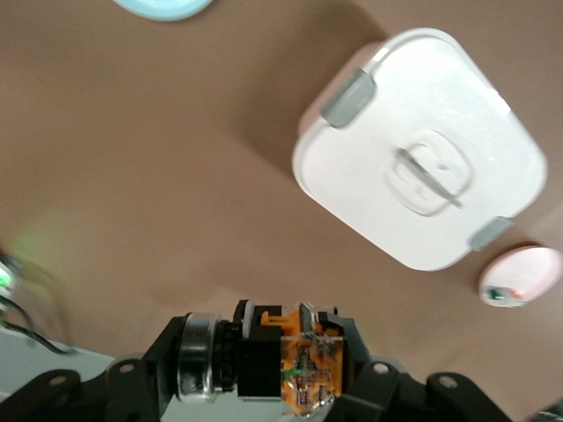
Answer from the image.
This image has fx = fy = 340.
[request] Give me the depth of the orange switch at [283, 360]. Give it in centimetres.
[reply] 12.5 centimetres.
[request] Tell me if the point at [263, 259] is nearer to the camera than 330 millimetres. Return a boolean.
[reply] False
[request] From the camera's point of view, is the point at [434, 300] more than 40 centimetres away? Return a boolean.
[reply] True
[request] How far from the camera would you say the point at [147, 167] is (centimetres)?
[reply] 55.7 centimetres.
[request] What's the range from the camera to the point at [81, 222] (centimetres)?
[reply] 59.7 centimetres.
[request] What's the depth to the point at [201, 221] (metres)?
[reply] 0.625 metres.
